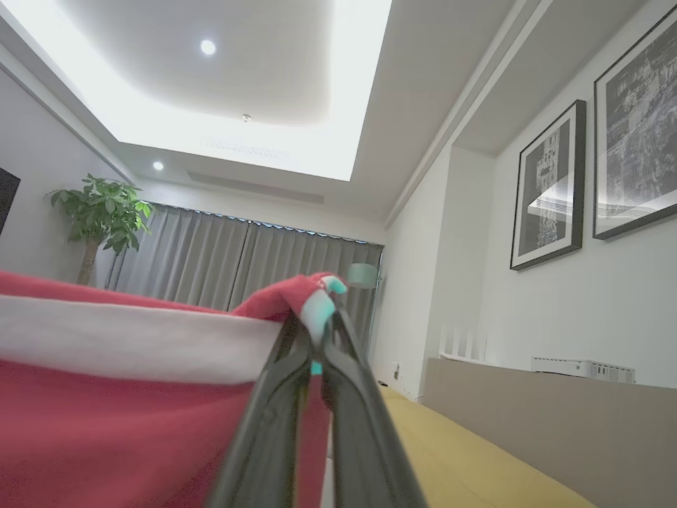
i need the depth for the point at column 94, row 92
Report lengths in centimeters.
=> approx. 274.5 centimeters
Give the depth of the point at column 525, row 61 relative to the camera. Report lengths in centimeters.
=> approx. 176.5 centimeters
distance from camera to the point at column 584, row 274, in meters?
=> approx. 1.309 meters
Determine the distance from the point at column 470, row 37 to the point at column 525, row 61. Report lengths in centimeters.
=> approx. 38.4 centimeters
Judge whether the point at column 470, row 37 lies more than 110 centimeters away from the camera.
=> yes
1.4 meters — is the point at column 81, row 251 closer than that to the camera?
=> no
